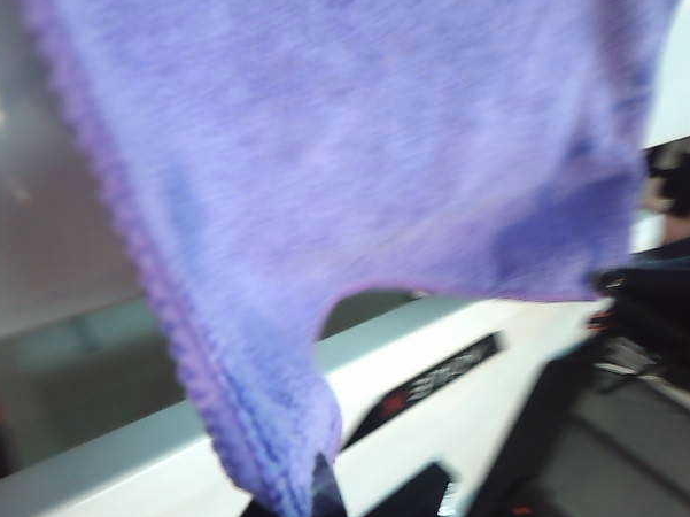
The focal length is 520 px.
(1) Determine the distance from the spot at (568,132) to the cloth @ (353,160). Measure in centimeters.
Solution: The distance is about 12.9 centimeters.
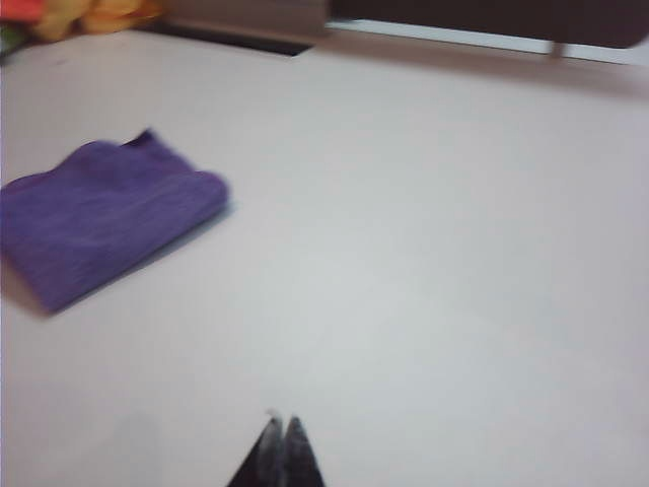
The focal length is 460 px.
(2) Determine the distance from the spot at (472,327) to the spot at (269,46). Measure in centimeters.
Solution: The distance is about 57.1 centimeters.
